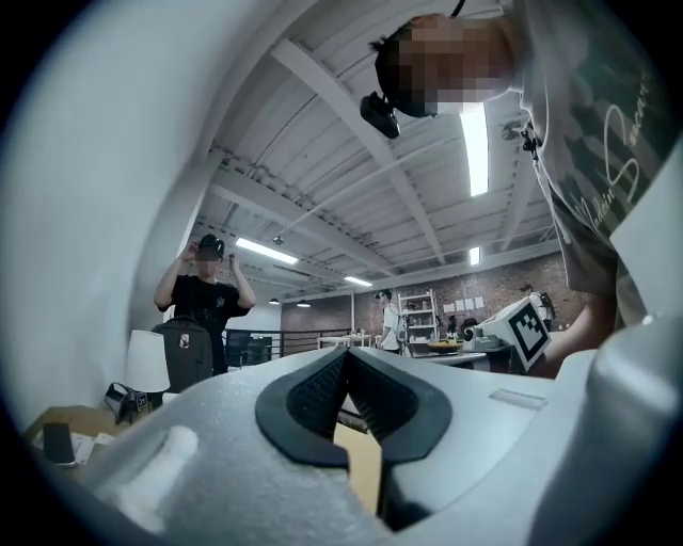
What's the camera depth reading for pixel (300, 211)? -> 2.41 meters
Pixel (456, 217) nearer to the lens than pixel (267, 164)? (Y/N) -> N
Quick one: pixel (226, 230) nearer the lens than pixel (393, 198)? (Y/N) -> N
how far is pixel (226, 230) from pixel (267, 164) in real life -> 2.06 meters
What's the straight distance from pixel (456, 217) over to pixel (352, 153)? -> 2.23 meters
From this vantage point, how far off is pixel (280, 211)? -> 2.11 meters
